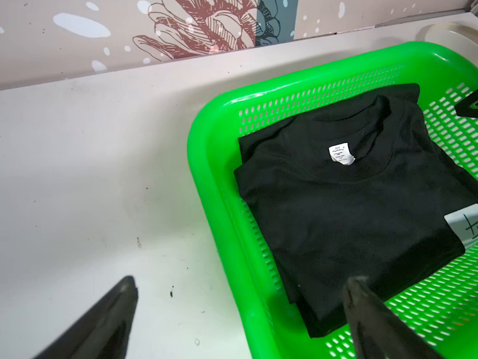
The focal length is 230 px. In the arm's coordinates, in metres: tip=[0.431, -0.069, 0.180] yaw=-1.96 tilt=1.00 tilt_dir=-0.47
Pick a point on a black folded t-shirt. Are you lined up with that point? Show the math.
Black folded t-shirt: at (343, 212)
Where the gripper would land if it went straight down: (231, 293)
Gap right in the picture: about 0.128 m
Gap up in the picture: about 0.074 m
Picture right, in the arm's axes = (cos(yaw), sin(yaw)) = (cos(-1.96), sin(-1.96)) = (-0.379, -0.925)
Picture up, in the arm's axes = (-sin(yaw), cos(yaw)) = (0.925, -0.379)
Move = gap right * picture right + gap up * picture up = 0.128 * (-0.379, -0.925) + 0.074 * (0.925, -0.379) = (0.020, -0.146) m
Goal = tip + move = (0.431, -0.069) + (0.020, -0.146) = (0.451, -0.215) m
Distance to move = sqrt(0.020^2 + (-0.146)^2) = 0.147 m
Lined up (within 0.02 m)? 0.147 >= 0.02, so no
